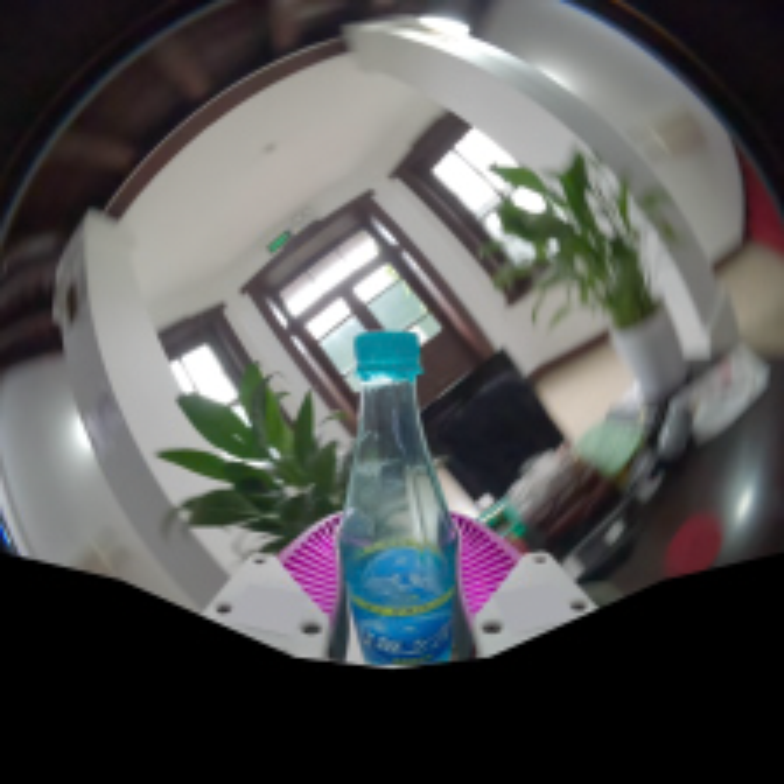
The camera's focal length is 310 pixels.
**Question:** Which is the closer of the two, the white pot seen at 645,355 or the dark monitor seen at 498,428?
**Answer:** The white pot.

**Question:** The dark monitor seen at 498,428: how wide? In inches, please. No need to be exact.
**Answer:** About 13 inches.

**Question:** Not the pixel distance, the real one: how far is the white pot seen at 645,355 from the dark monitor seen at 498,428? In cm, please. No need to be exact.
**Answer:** About 53 centimeters.

